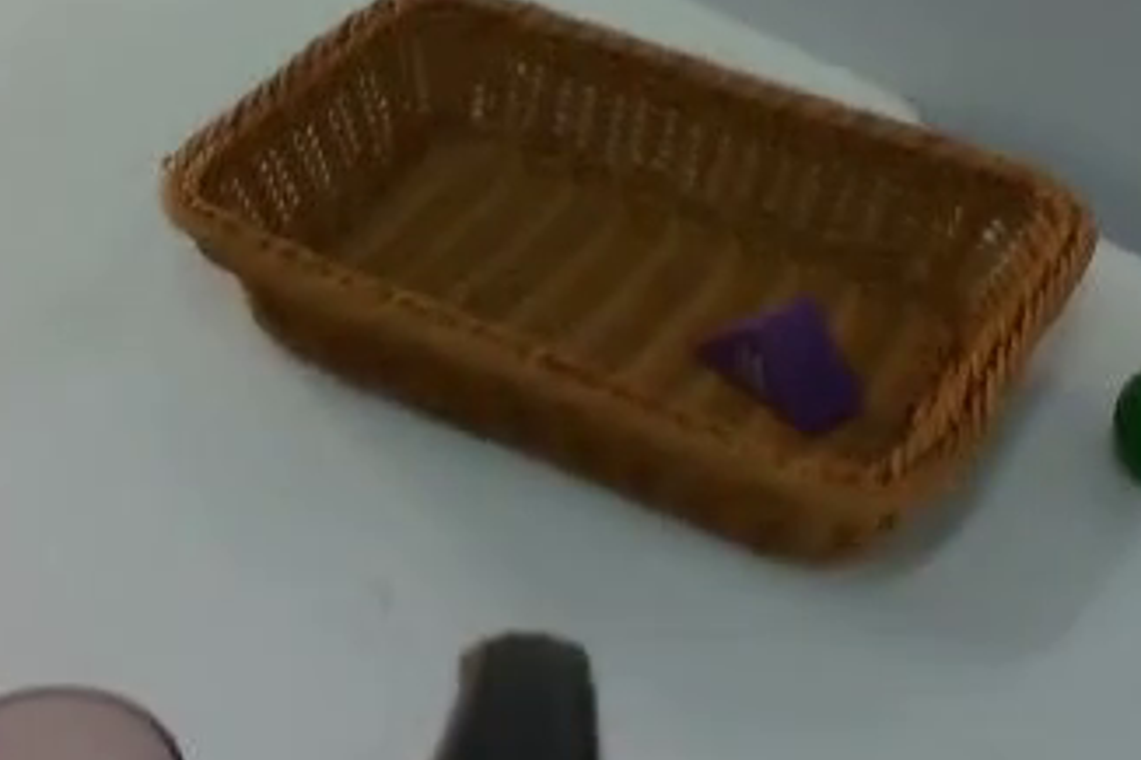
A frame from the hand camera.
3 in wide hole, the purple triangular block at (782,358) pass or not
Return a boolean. true
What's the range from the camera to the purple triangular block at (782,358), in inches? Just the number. 29.0
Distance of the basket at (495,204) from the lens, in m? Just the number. 0.846
